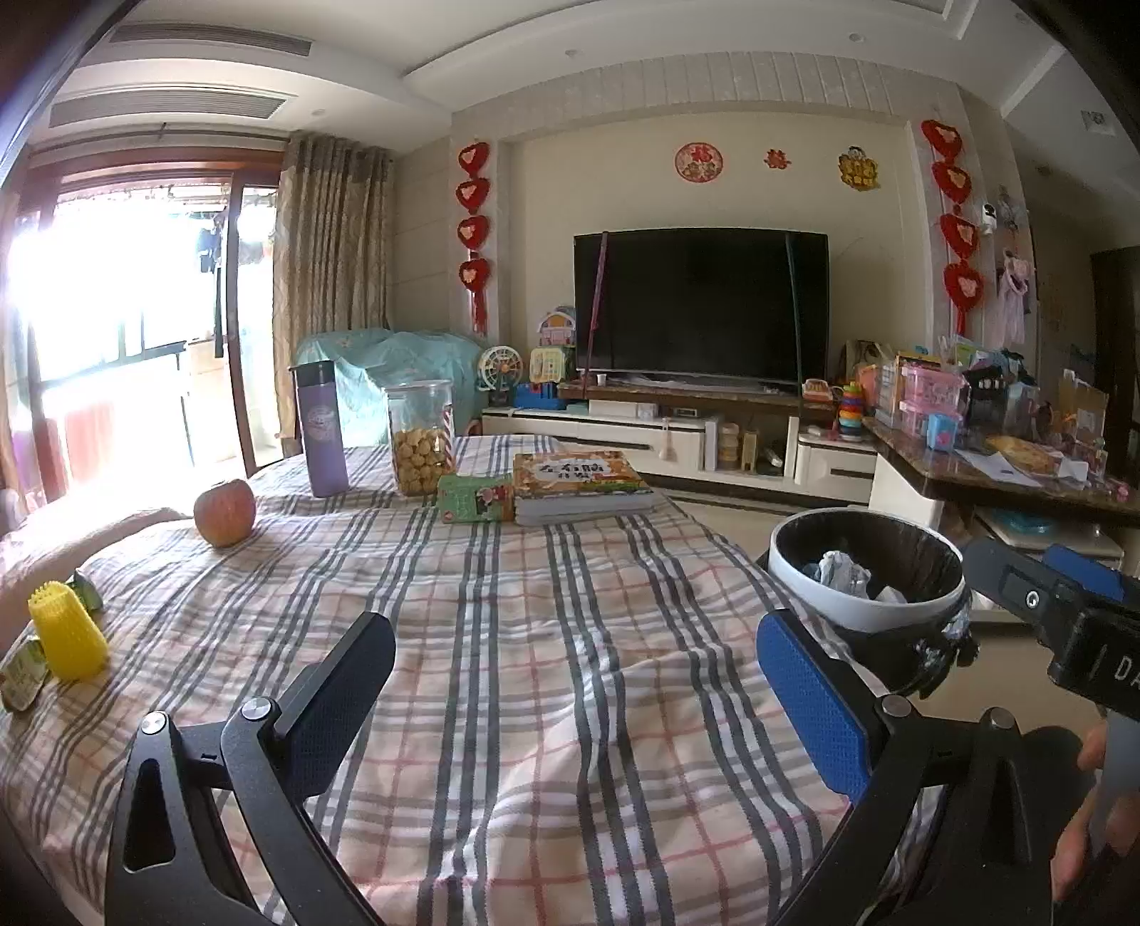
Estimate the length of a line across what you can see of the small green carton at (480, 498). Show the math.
Physical span ~ 8.5 cm
Endpoints: (435, 498), (511, 498)
Span in pixels = 511 - 435 = 76 px
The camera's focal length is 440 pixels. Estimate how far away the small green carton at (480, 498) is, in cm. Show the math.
Depth = focal length * physical span / span in pixels = 440 * 8.5 / 76 = 49.2 cm
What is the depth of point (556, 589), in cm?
35.0
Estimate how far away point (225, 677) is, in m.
0.221
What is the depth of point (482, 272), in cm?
225.1
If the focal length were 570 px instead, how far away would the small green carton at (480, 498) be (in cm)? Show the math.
Depth = focal length * physical span / span in pixels = 570 * 8.5 / 76 = 63.8 cm
